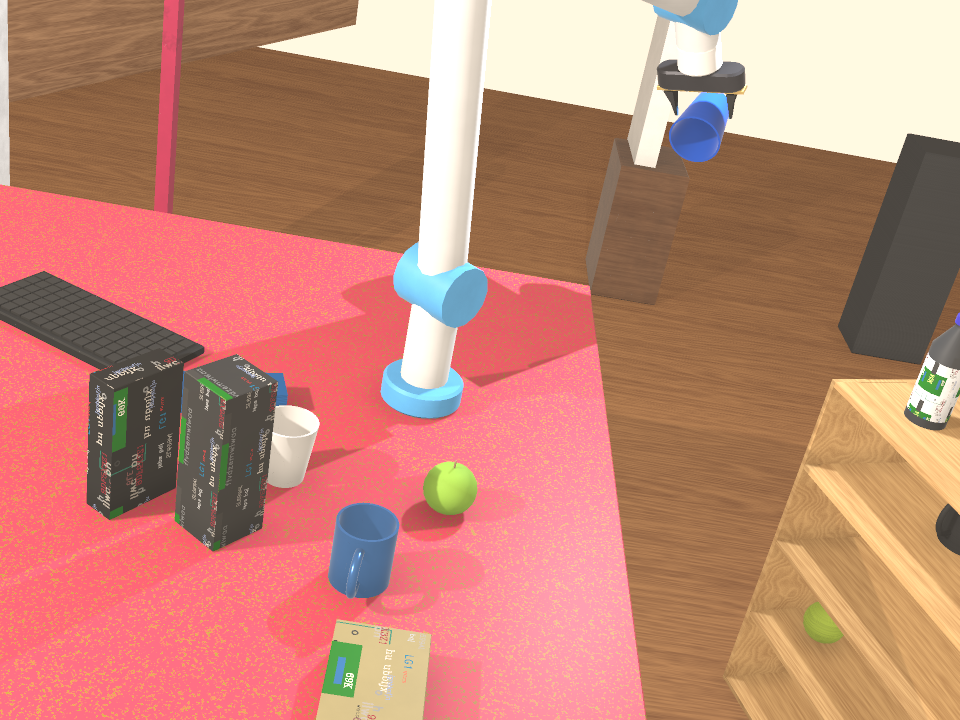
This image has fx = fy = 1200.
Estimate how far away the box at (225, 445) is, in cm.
131.2
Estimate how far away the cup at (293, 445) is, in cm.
140.7
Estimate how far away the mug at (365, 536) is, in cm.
126.3
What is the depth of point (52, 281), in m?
1.713
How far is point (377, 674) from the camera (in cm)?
111.7
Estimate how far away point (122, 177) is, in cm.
398.9
